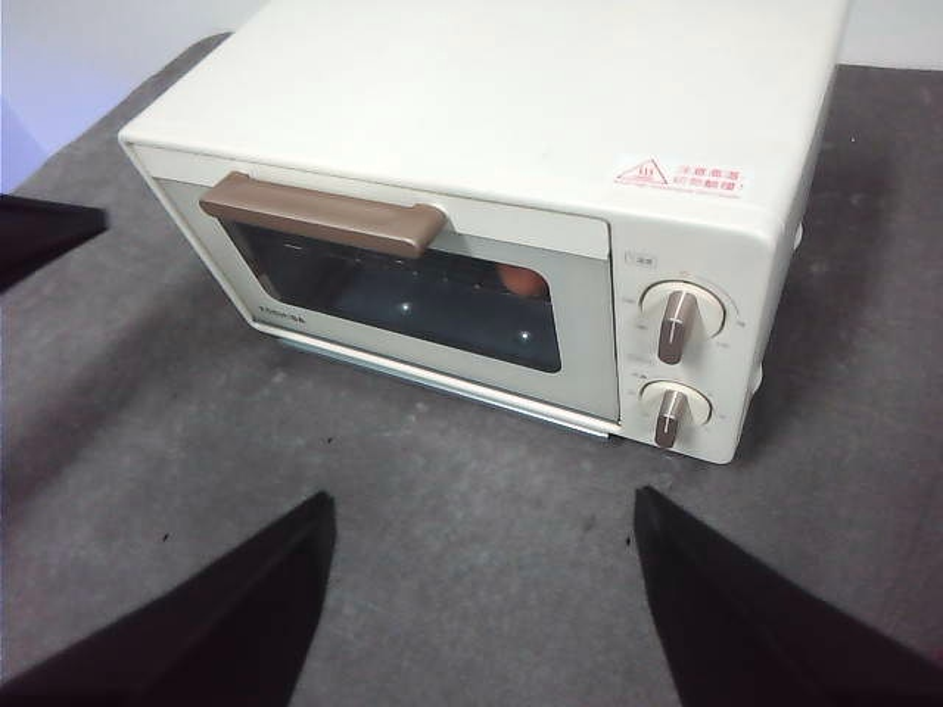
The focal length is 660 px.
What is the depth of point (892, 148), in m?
0.559
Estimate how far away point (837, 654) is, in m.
0.070
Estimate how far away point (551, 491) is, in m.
0.419
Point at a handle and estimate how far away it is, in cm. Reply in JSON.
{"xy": [391, 229], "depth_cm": 30.5}
